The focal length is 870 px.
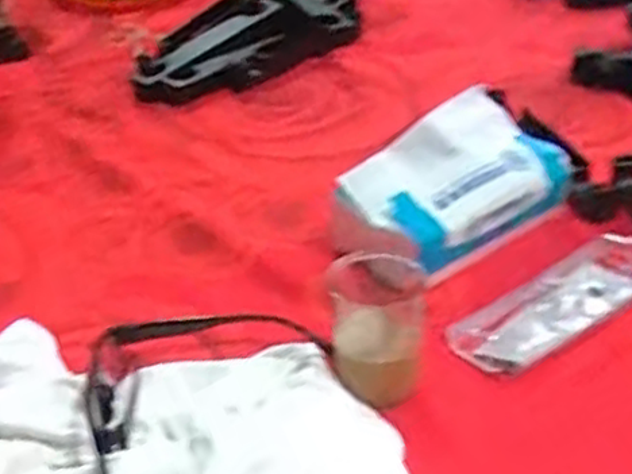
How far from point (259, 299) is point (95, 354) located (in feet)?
0.407

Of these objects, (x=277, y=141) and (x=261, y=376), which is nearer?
(x=261, y=376)

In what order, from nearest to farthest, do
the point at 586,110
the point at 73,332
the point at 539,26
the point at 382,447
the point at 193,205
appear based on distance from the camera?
1. the point at 382,447
2. the point at 73,332
3. the point at 193,205
4. the point at 586,110
5. the point at 539,26

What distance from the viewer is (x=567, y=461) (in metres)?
0.456

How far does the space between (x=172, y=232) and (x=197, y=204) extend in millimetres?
43

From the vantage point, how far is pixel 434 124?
608 millimetres

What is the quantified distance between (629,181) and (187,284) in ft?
1.106

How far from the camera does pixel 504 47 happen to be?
0.941 metres

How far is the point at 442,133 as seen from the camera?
0.606 meters

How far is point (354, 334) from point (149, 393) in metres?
0.121

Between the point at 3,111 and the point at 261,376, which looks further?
the point at 3,111

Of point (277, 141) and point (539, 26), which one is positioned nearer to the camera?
point (277, 141)

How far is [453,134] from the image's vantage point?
61.0 cm

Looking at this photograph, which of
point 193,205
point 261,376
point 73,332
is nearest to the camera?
point 261,376

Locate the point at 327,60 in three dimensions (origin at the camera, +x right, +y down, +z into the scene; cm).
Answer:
(1.2, -18.2, 90.2)

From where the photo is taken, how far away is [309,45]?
0.915 metres

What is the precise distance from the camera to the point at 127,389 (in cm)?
49.8

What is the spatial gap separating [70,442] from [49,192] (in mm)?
347

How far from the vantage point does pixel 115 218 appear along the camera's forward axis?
2.243ft

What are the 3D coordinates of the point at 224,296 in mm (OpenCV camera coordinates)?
(-64, 42, 610)

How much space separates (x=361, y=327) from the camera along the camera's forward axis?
49.3 centimetres

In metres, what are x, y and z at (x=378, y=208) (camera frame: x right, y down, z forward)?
(0.042, -0.019, 0.587)

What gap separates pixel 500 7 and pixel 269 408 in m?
0.703
